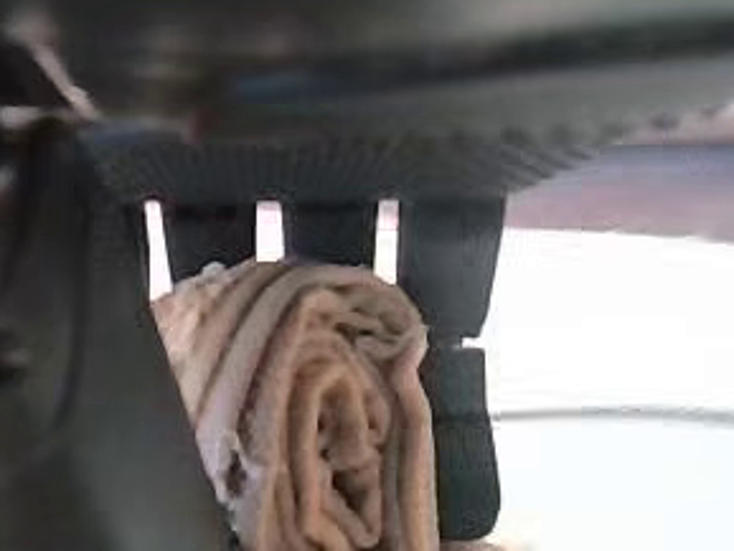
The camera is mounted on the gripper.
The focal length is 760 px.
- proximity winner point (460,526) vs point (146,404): Point (146,404).
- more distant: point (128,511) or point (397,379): Point (397,379).
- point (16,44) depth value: 53 millimeters.
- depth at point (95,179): 65 millimeters.
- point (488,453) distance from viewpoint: 114 millimeters.
